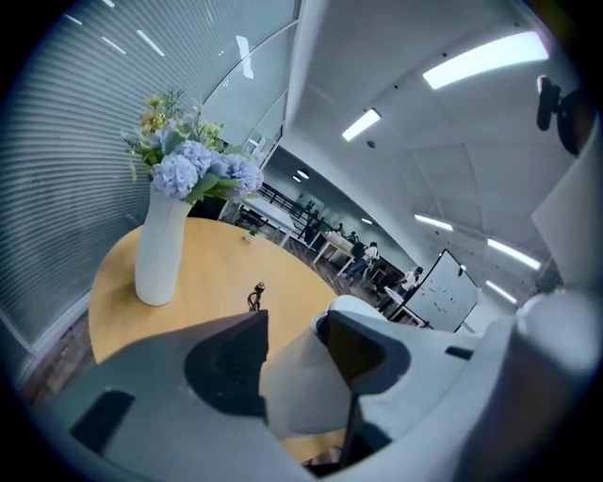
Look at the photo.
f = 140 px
Range to the point at (366,268)?
A. 14.2 ft B. 6.6 ft
Answer:
A
The point at (335,216) — depth?
A. 15.4 ft B. 5.2 ft C. 9.0 ft D. 3.0 ft
Answer:
A
What's the depth of the point at (269,282) in this frame?
A. 1.8 ft B. 3.2 ft C. 5.8 ft D. 1.0 ft
Answer:
A
Say the depth of the point at (280,312).
A. 0.8 ft B. 1.4 ft
Answer:
B
So how far away from us is the point at (406,172) in this picture?
A. 5.0 ft B. 2.4 ft C. 1.2 ft D. 10.4 ft
Answer:
D
How far does the camera sit from the point at (343,255)?
A. 14.9 ft B. 29.6 ft
Answer:
A
Work out how far the point at (420,224) is from the camera's viewpoint.
A. 14.6 ft B. 9.5 ft
Answer:
A
how far away is the point at (343,255) from the point at (269,282)
A. 2.5 ft B. 14.1 ft C. 7.9 ft D. 4.5 ft
Answer:
B
